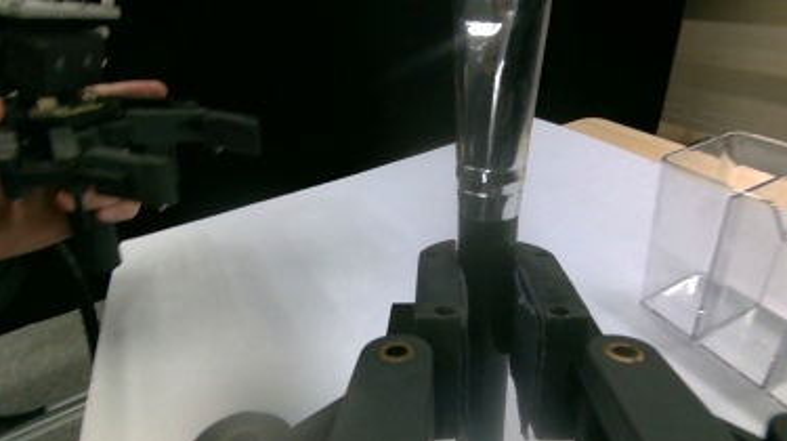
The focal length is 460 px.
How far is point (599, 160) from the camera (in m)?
0.467
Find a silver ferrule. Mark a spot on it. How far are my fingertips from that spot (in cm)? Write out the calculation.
Where the fingertips would meet: at (478, 277), depth ≈ 11.2 cm
Silver ferrule: at (519, 36), depth ≈ 6.4 cm
Forward = object depth − fingertip depth = 6.4 − 11.2 = -4.8 cm
Right of the fingertips ≈ 0.2 cm
Down from the fingertips ≈ -3.7 cm
Straight-line distance = √(forward² + right² + down²) = √((-4.8)² + 0.2² + (-3.7)²) = 6.1 cm
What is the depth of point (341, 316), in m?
0.318
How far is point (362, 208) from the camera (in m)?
0.445
